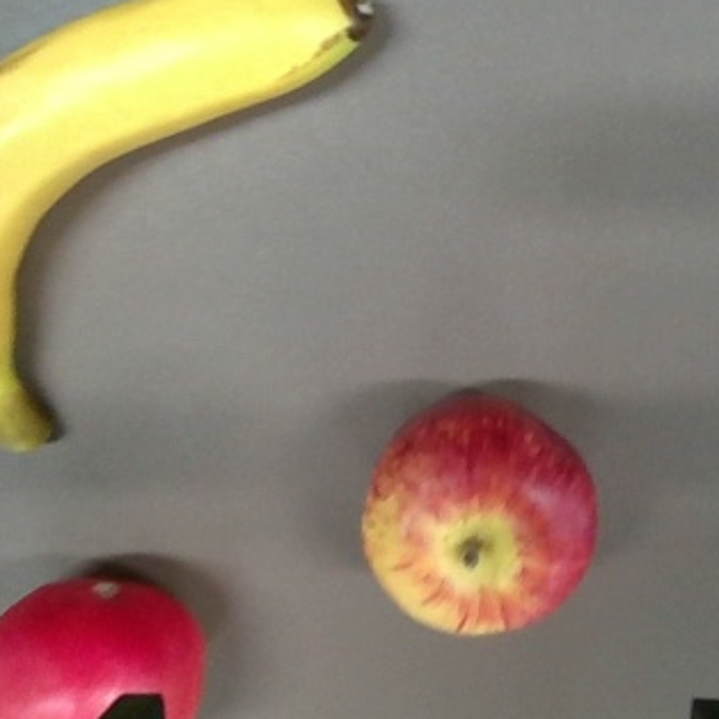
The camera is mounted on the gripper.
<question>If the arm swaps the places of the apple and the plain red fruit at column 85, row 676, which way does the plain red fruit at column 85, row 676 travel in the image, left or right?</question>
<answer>right</answer>
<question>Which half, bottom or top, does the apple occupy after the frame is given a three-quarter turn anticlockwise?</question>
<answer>bottom</answer>
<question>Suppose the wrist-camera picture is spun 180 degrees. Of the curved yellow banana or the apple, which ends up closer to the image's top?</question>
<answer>the apple</answer>
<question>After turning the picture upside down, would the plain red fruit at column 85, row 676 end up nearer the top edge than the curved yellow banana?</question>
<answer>yes</answer>
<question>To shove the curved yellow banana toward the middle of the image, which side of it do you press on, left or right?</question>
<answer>left</answer>
